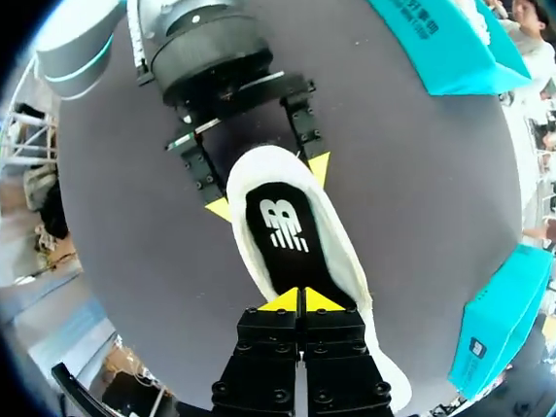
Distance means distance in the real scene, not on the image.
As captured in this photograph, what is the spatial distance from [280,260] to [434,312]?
0.310m

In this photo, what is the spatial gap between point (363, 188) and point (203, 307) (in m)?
0.250

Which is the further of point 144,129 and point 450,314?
point 450,314

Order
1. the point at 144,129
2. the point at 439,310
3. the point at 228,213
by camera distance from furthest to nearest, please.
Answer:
the point at 439,310
the point at 144,129
the point at 228,213

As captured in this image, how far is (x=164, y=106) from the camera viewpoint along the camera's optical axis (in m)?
0.209

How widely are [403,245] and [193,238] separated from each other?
26.6 cm

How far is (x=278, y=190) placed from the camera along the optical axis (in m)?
0.176

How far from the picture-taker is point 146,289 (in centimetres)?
22.8

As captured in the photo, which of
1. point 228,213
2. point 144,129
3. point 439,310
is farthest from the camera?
point 439,310

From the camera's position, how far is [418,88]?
21.5 centimetres

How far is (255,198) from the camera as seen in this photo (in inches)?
7.07

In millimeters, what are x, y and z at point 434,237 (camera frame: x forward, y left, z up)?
(234, -227, -42)

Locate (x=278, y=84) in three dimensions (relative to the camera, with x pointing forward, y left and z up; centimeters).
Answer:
(13.3, 0.2, 9.3)

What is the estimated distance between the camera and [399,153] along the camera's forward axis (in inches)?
8.76

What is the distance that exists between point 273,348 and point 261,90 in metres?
0.156

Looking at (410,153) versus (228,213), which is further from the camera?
(410,153)

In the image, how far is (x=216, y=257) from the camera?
226mm

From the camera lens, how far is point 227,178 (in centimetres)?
22.0

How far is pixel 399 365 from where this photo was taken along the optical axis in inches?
10.14

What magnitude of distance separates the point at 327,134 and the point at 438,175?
0.589ft

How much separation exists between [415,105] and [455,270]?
0.284 metres

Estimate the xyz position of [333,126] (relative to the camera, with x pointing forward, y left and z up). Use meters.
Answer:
(0.218, -0.063, 0.096)
